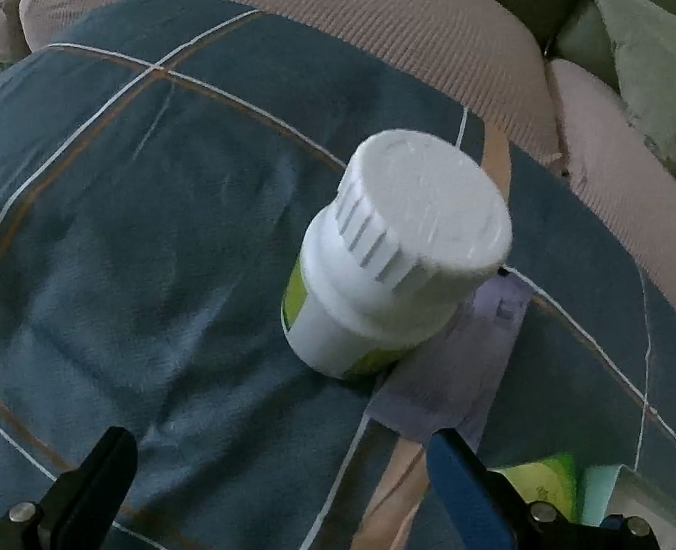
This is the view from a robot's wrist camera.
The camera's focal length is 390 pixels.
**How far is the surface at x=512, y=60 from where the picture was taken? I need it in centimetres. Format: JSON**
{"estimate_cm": 42.6}

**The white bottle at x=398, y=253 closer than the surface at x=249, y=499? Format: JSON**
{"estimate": true}

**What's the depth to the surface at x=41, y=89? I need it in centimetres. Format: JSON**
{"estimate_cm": 17.2}

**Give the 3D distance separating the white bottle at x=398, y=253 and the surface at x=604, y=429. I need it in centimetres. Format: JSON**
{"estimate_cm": 23.3}

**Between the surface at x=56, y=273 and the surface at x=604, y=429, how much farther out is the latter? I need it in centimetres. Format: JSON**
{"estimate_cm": 6.4}

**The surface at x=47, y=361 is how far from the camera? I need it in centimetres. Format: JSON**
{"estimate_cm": 12.8}

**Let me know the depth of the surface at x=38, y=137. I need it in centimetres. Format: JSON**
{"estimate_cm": 15.7}

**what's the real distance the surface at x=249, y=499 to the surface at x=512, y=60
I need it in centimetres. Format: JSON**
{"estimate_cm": 55.6}

